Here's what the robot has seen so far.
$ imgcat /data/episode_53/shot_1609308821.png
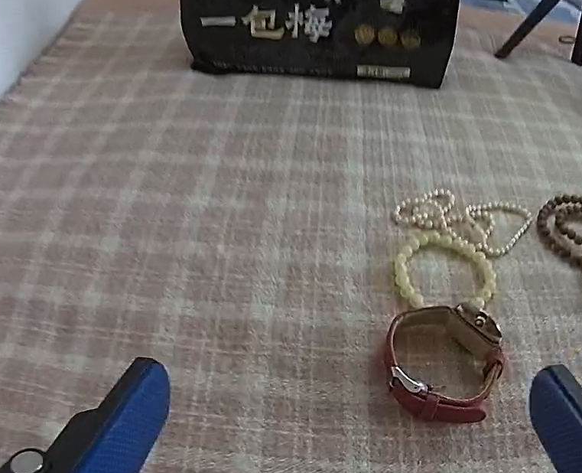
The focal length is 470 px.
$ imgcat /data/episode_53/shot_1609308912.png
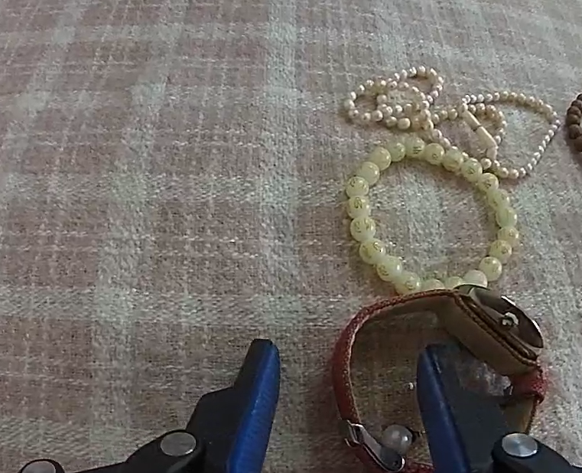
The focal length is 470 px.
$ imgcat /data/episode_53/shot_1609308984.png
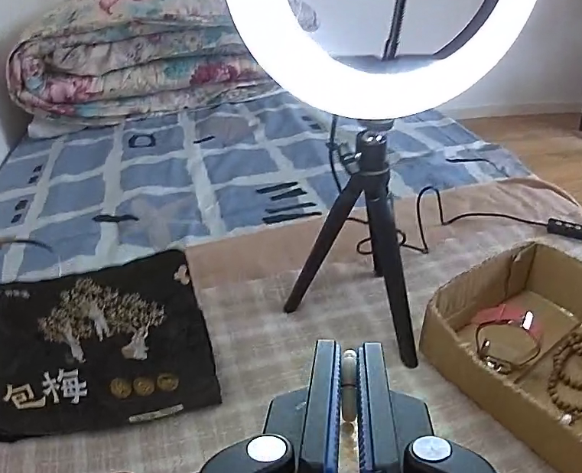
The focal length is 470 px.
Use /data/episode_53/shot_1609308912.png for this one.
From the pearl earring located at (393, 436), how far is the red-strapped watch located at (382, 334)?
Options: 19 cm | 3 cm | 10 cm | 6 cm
3 cm
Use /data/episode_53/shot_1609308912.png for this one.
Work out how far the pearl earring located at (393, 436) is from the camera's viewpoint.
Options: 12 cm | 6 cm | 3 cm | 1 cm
12 cm
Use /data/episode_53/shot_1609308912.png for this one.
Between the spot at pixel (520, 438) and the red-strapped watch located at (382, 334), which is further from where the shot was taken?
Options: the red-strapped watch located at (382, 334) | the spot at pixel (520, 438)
the red-strapped watch located at (382, 334)
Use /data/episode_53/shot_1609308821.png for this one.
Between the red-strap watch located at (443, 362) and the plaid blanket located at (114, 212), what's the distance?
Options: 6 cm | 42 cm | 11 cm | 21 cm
21 cm
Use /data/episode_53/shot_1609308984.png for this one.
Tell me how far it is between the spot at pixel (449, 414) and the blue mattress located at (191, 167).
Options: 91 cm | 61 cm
61 cm
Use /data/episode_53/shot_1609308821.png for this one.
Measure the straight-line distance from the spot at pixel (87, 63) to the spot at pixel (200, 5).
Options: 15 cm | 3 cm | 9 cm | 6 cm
15 cm
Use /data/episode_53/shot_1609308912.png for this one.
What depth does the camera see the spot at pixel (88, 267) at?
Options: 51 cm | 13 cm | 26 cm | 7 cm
13 cm
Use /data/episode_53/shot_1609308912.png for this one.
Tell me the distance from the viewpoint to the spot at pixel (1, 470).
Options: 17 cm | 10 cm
10 cm
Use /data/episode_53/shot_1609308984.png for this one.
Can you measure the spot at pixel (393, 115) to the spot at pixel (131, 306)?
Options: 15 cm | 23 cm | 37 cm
23 cm
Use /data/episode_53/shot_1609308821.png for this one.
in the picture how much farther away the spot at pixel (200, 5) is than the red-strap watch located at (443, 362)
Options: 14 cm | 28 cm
14 cm
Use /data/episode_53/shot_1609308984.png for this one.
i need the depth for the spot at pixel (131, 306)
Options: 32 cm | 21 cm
32 cm
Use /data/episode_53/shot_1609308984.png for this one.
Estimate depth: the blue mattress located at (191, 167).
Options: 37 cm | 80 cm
80 cm
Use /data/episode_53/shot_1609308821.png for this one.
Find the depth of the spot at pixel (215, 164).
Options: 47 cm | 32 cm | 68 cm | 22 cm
32 cm
